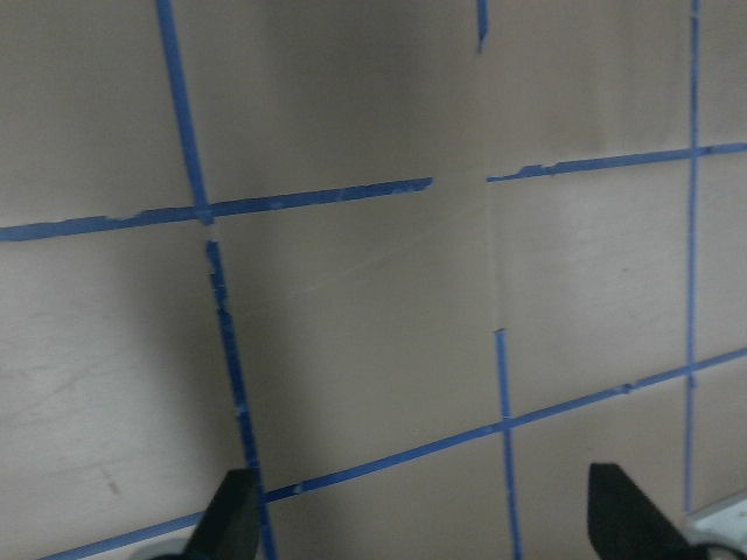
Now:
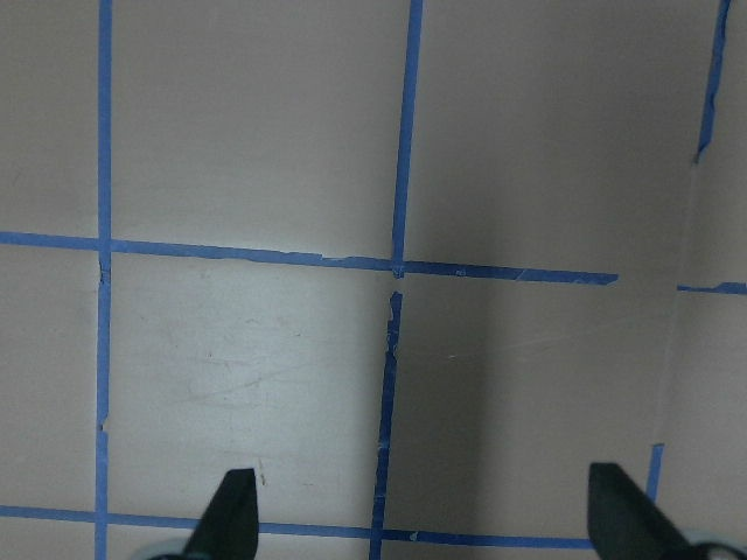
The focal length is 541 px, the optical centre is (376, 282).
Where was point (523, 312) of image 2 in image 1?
[351, 233]
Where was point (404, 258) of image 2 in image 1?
[209, 201]
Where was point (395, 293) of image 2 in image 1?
[209, 243]
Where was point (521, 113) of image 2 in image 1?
[301, 20]
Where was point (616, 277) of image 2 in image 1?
[431, 180]
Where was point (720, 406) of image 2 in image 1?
[542, 280]
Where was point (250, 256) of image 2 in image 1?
[16, 237]
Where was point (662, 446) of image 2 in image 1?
[502, 330]
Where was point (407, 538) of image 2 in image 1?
[292, 493]
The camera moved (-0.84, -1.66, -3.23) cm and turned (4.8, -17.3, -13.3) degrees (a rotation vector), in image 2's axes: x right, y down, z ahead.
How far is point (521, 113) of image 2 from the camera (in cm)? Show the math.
In image 1: (301, 20)
Lens distortion: small
With the camera's turn undone = (301, 20) rotated by (-4.8, 17.3, 13.3) degrees = (521, 78)
Shift in y = 78 − 113 = -35 px
Pixels from centre = 78 − 282 = -204 px
Depth = (focal length × move down − pixels from centre × move ahead) / shift = (541 × (-1.66) − (-204) × (-3.23)) / (-35) = (-898.06 − 658.92) / (-35) = -1556.98 / (-35) = 44.5 cm
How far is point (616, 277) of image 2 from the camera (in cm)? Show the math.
In image 1: (431, 180)
Lens distortion: small
With the camera's turn undone = (431, 180) rotated by (-4.8, 17.3, 13.3) degrees = (623, 256)
Shift in y = 256 − 277 = -21 px
Pixels from centre = 256 − 282 = -26 px
Depth = (focal length × move down − pixels from centre × move ahead) / shift = (541 × (-1.66) − (-26) × (-3.23)) / (-21) = (-898.06 − 83.98) / (-21) = -982.04 / (-21) = 46.8 cm
